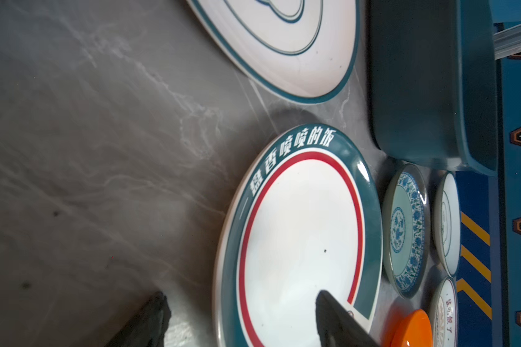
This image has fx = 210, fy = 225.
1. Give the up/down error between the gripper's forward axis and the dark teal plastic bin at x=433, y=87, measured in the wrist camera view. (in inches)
3.0 in up
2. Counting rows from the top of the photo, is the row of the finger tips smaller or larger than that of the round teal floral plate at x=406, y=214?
larger
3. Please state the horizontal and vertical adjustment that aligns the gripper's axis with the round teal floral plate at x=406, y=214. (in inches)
9.1 in right, 3.0 in down
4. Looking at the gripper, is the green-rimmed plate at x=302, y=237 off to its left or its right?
right
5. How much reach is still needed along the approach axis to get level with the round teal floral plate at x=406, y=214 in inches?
around 7.0 in
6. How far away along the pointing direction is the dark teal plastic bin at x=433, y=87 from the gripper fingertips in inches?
around 5.0 in
